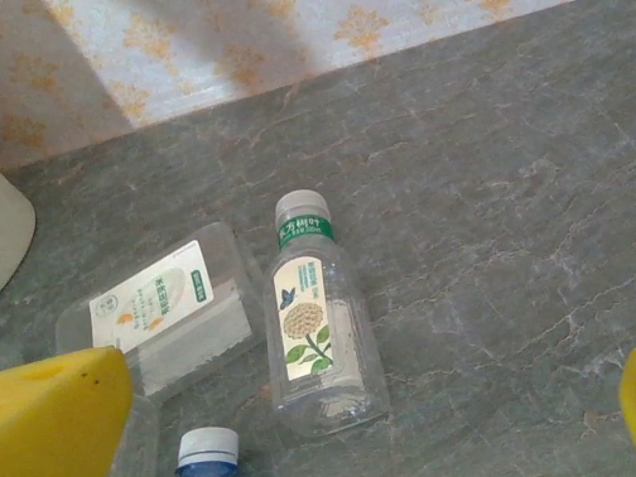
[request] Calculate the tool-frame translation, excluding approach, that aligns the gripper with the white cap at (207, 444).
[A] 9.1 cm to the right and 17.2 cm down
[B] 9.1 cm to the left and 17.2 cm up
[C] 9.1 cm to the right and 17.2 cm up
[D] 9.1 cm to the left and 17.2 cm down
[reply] [D]
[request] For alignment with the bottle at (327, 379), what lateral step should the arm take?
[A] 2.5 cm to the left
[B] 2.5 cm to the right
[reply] [A]
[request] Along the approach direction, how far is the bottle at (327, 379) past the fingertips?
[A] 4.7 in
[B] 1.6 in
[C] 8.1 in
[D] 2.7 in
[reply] [A]
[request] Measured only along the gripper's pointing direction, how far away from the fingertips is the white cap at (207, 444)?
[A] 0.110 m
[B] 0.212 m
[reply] [A]
